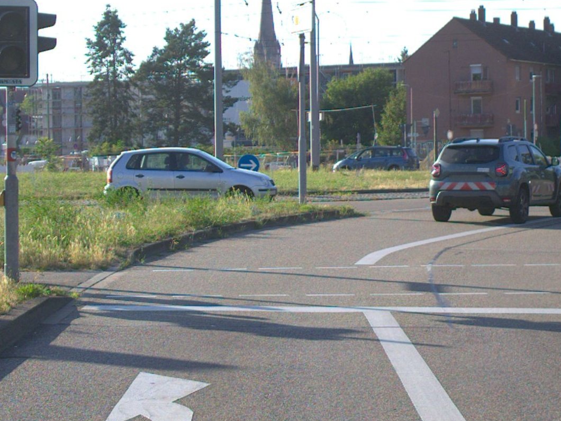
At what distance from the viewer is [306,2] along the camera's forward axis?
125 feet

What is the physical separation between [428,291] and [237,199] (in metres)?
16.9

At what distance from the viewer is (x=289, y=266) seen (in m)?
23.0

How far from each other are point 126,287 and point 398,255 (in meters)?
6.14

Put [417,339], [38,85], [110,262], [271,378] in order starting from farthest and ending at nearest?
1. [110,262]
2. [38,85]
3. [417,339]
4. [271,378]

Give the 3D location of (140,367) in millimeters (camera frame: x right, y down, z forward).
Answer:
(-969, 1078, 12566)

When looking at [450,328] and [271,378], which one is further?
[450,328]

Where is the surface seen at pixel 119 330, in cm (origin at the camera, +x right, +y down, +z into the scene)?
(-134, 99, 1520)

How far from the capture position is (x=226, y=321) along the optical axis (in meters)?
15.9

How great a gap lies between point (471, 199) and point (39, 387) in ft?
76.6

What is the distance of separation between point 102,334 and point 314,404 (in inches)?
165

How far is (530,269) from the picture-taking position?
74.4 feet

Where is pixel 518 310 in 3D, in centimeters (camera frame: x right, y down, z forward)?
(224, 94, 1711)

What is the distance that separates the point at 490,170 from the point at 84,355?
21.4 meters

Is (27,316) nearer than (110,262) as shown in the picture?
Yes

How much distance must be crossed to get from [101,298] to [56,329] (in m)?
3.14

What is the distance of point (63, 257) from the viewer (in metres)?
23.0

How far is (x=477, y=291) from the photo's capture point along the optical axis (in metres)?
19.2

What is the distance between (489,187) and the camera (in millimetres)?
34155

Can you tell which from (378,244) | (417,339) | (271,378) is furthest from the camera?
(378,244)

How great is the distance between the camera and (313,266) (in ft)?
75.3

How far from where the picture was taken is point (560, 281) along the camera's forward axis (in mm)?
20857

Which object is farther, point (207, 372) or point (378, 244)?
point (378, 244)
